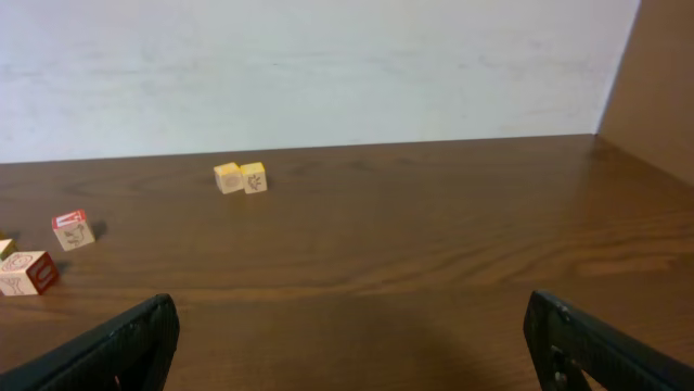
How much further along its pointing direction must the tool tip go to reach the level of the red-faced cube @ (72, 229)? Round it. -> 10 in
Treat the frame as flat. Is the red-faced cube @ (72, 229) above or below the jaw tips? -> above
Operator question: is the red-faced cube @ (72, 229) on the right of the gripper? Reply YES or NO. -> NO
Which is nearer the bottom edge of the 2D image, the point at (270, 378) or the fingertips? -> the point at (270, 378)
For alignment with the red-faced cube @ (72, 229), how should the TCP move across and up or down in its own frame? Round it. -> 11 in to the left, 5 in down
